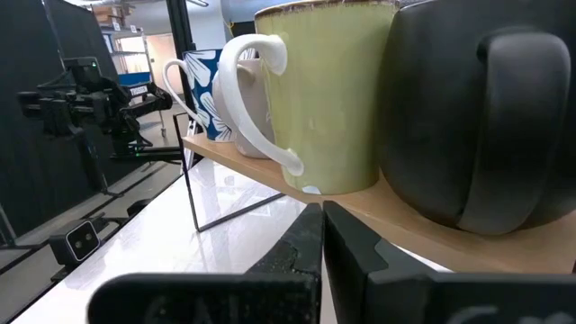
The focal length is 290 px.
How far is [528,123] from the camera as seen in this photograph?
0.09 metres

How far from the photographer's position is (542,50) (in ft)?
0.29

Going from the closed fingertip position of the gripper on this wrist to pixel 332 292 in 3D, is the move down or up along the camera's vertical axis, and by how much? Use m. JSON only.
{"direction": "down", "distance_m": 0.020}

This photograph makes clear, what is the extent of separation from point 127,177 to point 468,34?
3.51 meters

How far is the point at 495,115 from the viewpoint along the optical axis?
0.09m

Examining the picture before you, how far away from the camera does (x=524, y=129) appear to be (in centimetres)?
9.1

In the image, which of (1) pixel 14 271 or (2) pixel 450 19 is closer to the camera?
(2) pixel 450 19

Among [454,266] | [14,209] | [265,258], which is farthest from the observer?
[14,209]

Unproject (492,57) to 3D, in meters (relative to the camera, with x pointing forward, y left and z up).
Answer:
(0.091, -0.064, 0.034)

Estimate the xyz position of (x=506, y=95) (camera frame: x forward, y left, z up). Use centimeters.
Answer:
(8.9, -6.7, 2.1)

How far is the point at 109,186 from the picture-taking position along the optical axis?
114.73 inches

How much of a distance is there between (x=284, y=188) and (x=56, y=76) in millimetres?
2978

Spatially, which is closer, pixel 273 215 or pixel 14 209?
pixel 273 215

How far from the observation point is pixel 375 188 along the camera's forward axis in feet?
0.65

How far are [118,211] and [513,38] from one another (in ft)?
9.05

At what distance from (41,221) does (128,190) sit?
0.69 metres

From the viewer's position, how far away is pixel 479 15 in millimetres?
103

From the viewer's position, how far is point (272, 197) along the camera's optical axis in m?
0.52

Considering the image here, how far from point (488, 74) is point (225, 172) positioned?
59.4cm

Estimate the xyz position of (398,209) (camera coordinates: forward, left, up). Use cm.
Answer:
(17.0, -6.4, -2.6)

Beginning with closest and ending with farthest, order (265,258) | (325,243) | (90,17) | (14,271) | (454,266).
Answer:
(265,258) → (325,243) → (454,266) → (14,271) → (90,17)

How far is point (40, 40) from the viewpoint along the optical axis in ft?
7.43

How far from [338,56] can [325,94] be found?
0.02 meters

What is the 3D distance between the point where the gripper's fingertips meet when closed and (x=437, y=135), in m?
0.06

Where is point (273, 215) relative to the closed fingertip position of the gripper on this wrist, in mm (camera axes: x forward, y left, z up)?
(355, 36, -62)

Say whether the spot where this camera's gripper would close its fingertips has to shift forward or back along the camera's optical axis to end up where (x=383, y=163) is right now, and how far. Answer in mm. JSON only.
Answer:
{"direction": "forward", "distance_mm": 52}

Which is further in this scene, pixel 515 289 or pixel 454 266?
pixel 454 266
